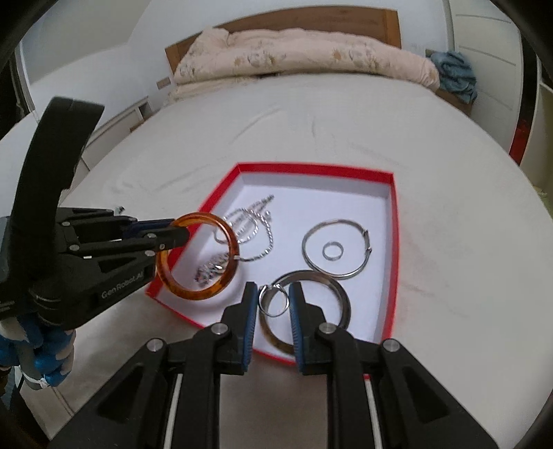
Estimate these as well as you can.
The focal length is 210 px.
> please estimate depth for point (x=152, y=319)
Roughly 188 millimeters.
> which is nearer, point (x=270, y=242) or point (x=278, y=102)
Point (x=270, y=242).
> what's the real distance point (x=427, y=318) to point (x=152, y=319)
Roughly 270 millimeters.
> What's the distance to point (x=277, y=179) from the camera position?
Roughly 273 millimeters.
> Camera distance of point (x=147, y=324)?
Roughly 185 millimeters.
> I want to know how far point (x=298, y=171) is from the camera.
Roughly 252 millimeters.
